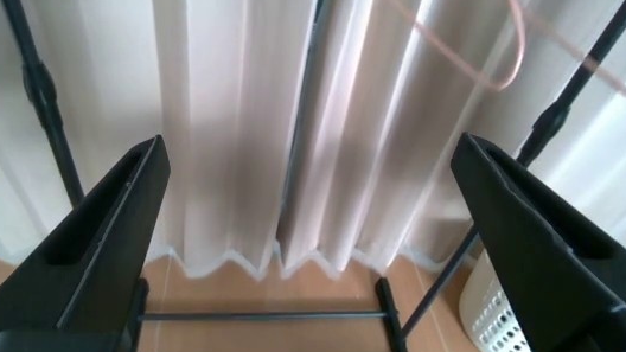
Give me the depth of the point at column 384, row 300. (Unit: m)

1.233 meters

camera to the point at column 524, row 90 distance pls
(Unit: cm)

91.5 centimeters

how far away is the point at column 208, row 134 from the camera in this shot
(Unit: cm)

87.4 centimeters

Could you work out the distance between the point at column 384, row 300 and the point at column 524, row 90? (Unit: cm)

71.5 centimeters

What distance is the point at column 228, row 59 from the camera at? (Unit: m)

0.781 meters

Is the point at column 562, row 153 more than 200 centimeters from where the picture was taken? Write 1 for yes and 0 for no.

0

